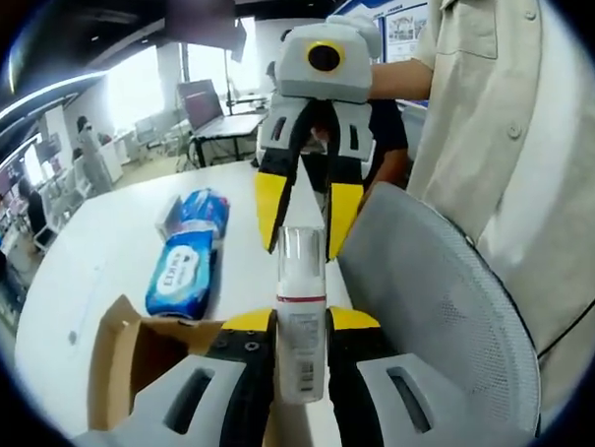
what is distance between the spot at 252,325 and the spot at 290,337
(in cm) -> about 3.1 cm
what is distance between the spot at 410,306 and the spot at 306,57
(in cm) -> about 30.2 cm
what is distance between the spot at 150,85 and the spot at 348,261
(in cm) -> about 533.0 cm
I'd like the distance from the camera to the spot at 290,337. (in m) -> about 0.107 m
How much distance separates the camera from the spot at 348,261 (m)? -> about 0.356 m
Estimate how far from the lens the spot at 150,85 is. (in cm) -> about 299.4 cm
